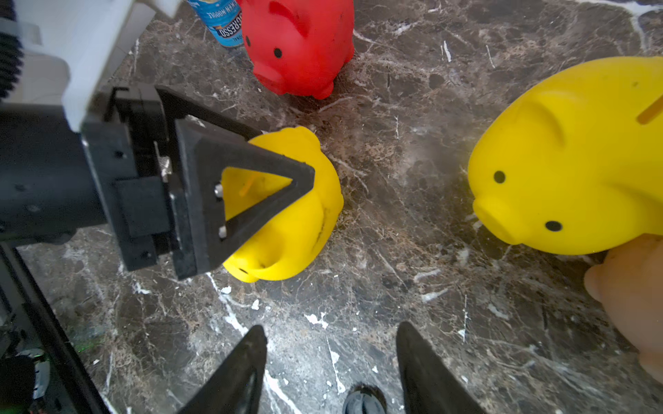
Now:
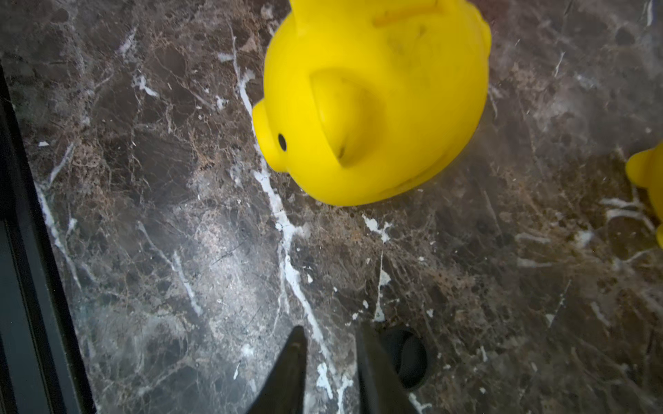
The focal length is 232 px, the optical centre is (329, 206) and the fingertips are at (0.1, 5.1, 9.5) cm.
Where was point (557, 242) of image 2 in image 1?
[445, 268]
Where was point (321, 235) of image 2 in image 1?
[282, 344]
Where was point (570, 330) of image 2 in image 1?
[481, 335]
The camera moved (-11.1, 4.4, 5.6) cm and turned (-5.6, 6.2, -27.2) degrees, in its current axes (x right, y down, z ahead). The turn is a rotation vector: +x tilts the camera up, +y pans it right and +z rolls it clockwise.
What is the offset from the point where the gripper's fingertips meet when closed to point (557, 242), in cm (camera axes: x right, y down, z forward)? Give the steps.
Match in image 1: (445, 268)
Lens distortion: small
Without the rotation = (445, 268) rotated by (5.6, -6.2, 27.2) degrees = (380, 280)
Shift in x = 380 - 557 = -177 px
Pixels from centre = 380 - 329 = 51 px
Depth = (focal length × move right - pixels from centre × move ahead) / shift = (232 × (-11.1) - 51 × 5.6) / (-177) = (-2575.2 - 285.6) / (-177) = -2860.8 / (-177) = 16.2 cm
Right of the camera = (x - centre x) × depth / focal length = (557 - 329) × 16.2 / 232 = 15.9 cm
Down from the camera = (y - centre y) × depth / focal length = (242 - 206) × 16.2 / 232 = 2.5 cm
From the fingertips = (right, down, depth) - fingertips = (15.9, 2.5, 16.2) - (0.1, 5.1, 9.5) = (15.8, -2.6, 6.7) cm
Between the fingers? no
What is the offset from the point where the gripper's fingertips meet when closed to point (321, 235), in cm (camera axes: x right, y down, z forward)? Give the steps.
Match in image 1: (282, 344)
Lens distortion: small
Without the rotation = (282, 344) rotated by (5.6, -6.2, 27.2) degrees = (206, 279)
Shift in x = 206 - 321 = -115 px
Pixels from centre = 206 - 329 = -123 px
Depth = (focal length × move right - pixels from centre × move ahead) / shift = (232 × (-11.1) - (-123) × 5.6) / (-115) = (-2575.2 - (-688.8)) / (-115) = -1886.4 / (-115) = 16.4 cm
Right of the camera = (x - centre x) × depth / focal length = (321 - 329) × 16.4 / 232 = -0.6 cm
Down from the camera = (y - centre y) × depth / focal length = (235 - 206) × 16.4 / 232 = 2.0 cm
From the fingertips = (right, down, depth) - fingertips = (-0.6, 2.0, 16.4) - (0.1, 5.1, 9.5) = (-0.7, -3.1, 6.9) cm
Between the fingers? no
